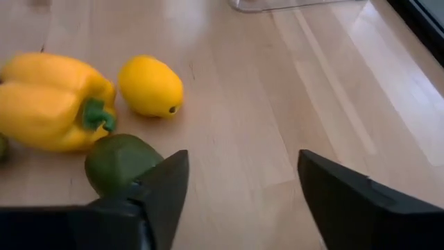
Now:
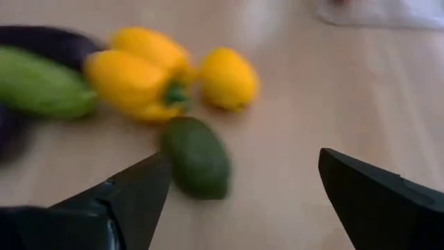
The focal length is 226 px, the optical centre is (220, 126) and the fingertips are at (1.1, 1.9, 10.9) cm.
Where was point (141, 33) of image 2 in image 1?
[36, 60]
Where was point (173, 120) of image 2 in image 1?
[98, 142]
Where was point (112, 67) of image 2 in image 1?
[9, 103]
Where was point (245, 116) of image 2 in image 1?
[180, 120]
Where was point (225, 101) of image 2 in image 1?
[154, 110]
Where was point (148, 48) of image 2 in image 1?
[49, 73]
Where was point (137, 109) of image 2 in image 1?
[55, 140]
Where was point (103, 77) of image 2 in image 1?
[3, 118]
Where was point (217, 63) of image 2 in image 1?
[134, 73]
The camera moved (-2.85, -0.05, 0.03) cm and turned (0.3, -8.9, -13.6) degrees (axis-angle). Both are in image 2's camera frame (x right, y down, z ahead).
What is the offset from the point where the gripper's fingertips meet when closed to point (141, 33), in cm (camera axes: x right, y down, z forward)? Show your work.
In image 1: (36, 60)
Lens distortion: small, but the point shifts too little to triangulate reliably
Depth ~ 18.5 cm
Right of the camera = (x - centre x) * depth / focal length = (141 - 220) * 18.5 / 226 = -6.5 cm
Down from the camera = (y - centre y) * depth / focal length = (33 - 126) * 18.5 / 226 = -7.6 cm
Offset = (right, down, depth) - fingertips = (-6.5, -7.6, 18.5) - (1.1, 1.9, 10.9) = (-7.6, -9.5, 7.6) cm
Between the fingers? no
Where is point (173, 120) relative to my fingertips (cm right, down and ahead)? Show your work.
In image 1: (98, 142)
Lens distortion: small
With the camera's turn undone = (98, 142) rotated by (-0.3, 8.9, 13.6) degrees = (139, 119)
Parallax in x = 139 - 173 = -34 px
Pixels from centre = 139 - 220 = -81 px
Depth = (focal length * move right - pixels from centre * move ahead) / parallax = (226 * (-2.85) - (-81) * 0.03) / (-34) = (-644.1 - (-2.43)) / (-34) = -641.67 / (-34) = 18.9 cm
Right of the camera = (x - centre x) * depth / focal length = (173 - 220) * 18.9 / 226 = -3.9 cm
Down from the camera = (y - centre y) * depth / focal length = (120 - 126) * 18.9 / 226 = -0.5 cm
Offset = (right, down, depth) - fingertips = (-3.9, -0.5, 18.9) - (1.1, 1.9, 10.9) = (-5.0, -2.4, 8.0) cm
Between the fingers? no
